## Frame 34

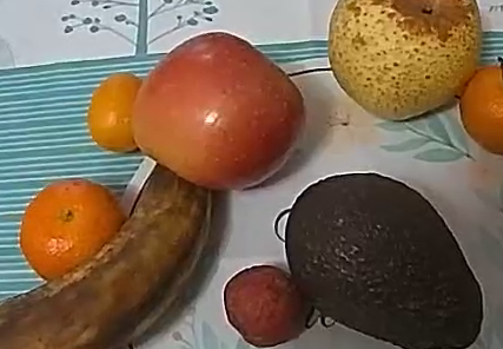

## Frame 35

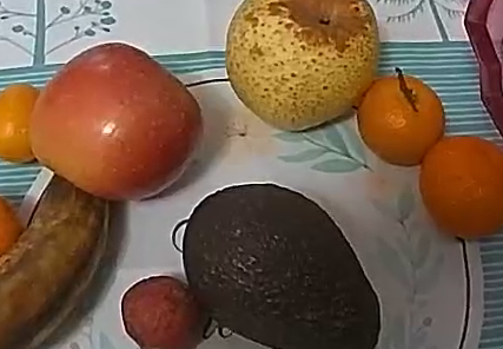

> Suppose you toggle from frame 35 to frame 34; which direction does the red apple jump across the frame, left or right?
Right.
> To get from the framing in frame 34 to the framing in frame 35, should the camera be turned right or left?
Right.
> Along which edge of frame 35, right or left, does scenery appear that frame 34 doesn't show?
Right.
